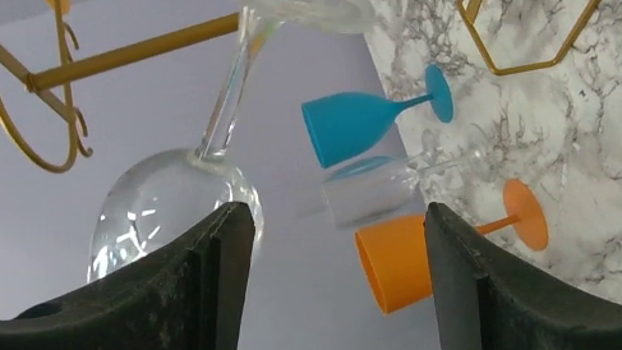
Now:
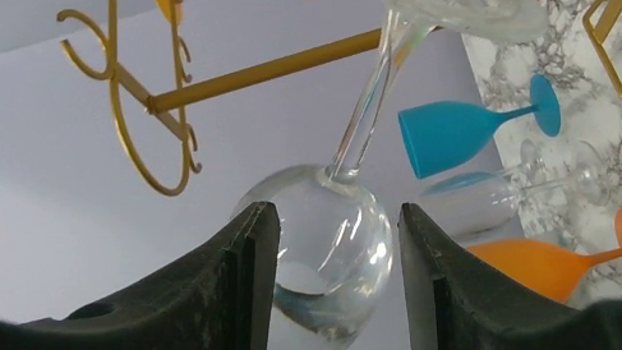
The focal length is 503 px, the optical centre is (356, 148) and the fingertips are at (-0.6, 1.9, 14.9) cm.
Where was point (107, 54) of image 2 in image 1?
out of view
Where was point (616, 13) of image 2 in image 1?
out of view
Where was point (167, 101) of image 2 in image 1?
[49, 79]
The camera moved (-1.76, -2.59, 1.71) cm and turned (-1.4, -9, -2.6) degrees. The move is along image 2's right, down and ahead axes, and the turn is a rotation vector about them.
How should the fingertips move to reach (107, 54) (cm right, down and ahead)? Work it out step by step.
Match in image 1: out of view, so can't triangulate
Estimated depth ≈ 24.3 cm
Right of the camera = (x − centre x) × depth ÷ focal length = (107 − 356) × 24.3 ÷ 503 = -12.0 cm
Down from the camera = (y − centre y) × depth ÷ focal length = (54 − 148) × 24.3 ÷ 503 = -4.5 cm
From the fingertips = (right, down, depth) − fingertips = (-12.0, -4.5, 24.3) − (-0.6, 1.9, 14.9) = (-11.4, -6.4, 9.4) cm
Is that point where the fingertips would close? no
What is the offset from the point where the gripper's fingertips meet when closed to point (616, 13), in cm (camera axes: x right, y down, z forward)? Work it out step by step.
Match in image 1: out of view, so can't triangulate
Estimated depth ≈ 31.0 cm
Right of the camera ≈ 16.2 cm
Down from the camera ≈ -8.4 cm
From the fingertips = (right, down, depth) − fingertips = (16.2, -8.4, 31.0) − (-0.6, 1.9, 14.9) = (16.8, -10.3, 16.1) cm
Is that point where the fingertips would close? no
